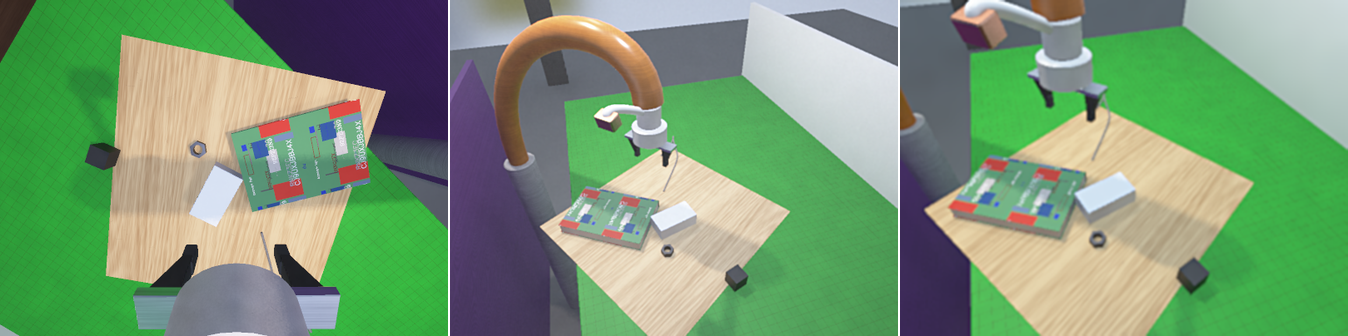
distance the book at [303, 155] to the nut at [194, 152]: 186 millimeters
the block at [217, 194] depth estimate: 331 millimeters
the nut at [194, 152] depth estimate: 339 millimeters
larger camera distance the point at [441, 330] or the book at [303, 155]: The point at [441, 330]
farther one between the point at [61, 307] and the point at [401, 86]: The point at [401, 86]
depth at the point at [392, 60]: 479 millimeters
